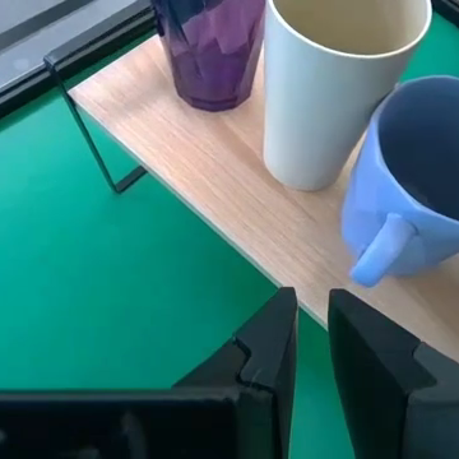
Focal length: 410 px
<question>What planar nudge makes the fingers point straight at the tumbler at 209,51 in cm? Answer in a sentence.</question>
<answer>The horizontal and vertical correction to target the tumbler at 209,51 is 5.4 cm to the left and 7.5 cm up.</answer>
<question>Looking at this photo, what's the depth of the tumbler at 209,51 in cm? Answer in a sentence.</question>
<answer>Judging by eye, the tumbler at 209,51 is 26.4 cm from the camera.</answer>
